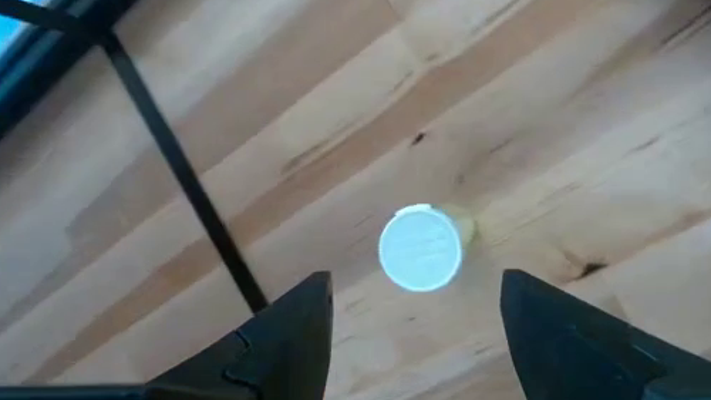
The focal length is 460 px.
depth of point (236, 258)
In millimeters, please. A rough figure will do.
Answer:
242 mm
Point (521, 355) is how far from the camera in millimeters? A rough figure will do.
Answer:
92 mm
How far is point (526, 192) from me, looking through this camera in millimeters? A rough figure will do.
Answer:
194 mm
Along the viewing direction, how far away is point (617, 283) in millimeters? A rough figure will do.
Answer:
183 mm
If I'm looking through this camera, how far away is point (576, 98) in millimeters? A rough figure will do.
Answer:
185 mm
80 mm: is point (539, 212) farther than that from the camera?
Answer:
yes
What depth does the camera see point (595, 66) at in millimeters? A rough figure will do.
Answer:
181 mm
